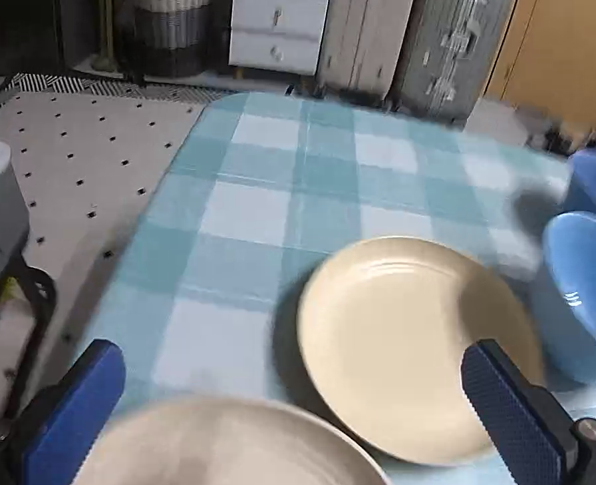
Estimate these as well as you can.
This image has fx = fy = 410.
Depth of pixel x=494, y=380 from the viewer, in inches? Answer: 3.5
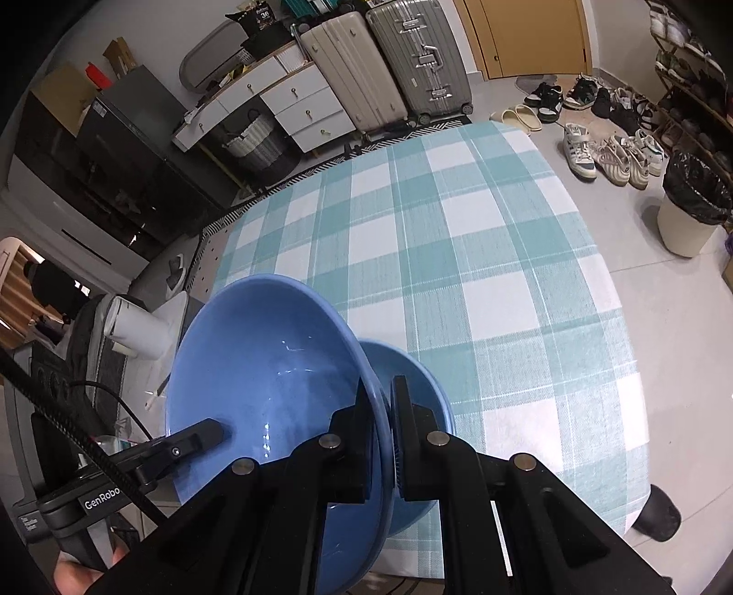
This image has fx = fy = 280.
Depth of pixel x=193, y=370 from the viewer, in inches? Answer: 6.5
